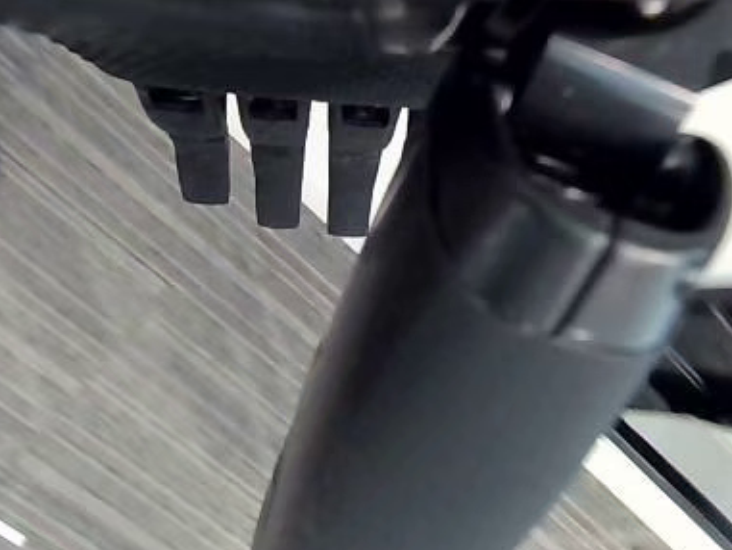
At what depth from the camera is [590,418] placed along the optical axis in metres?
0.064

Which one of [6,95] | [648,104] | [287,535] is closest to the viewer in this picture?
[648,104]

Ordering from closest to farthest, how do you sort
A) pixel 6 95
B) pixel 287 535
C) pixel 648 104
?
pixel 648 104, pixel 287 535, pixel 6 95

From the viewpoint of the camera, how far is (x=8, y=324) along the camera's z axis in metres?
0.536

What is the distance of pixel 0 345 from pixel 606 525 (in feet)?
2.276

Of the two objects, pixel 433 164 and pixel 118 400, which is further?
pixel 118 400

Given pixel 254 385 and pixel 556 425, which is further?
pixel 254 385

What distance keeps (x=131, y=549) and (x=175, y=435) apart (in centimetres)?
10.7

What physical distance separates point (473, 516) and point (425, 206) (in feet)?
0.124

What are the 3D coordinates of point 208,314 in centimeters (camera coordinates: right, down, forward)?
(-15.9, 3.8, 59.4)

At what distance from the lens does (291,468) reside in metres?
0.081

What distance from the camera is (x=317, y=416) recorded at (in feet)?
0.247

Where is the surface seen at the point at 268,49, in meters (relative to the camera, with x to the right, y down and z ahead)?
(-0.010, -0.024, 0.059)

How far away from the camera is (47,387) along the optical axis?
548 mm

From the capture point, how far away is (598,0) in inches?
2.02

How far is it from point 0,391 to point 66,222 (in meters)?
0.160

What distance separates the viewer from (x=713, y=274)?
287 mm

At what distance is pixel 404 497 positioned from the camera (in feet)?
0.230

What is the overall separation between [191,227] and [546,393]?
56.6cm

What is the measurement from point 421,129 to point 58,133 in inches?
23.00

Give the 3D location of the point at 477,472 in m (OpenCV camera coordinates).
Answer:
(0.013, 0.022, 0.067)

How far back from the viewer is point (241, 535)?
60.6 cm

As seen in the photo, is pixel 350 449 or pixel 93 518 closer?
pixel 350 449
